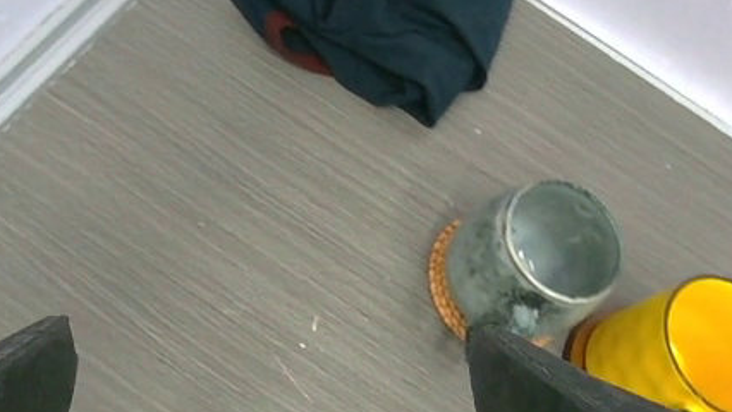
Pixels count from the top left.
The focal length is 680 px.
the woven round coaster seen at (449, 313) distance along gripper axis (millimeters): 181
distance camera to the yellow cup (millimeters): 433
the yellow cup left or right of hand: right
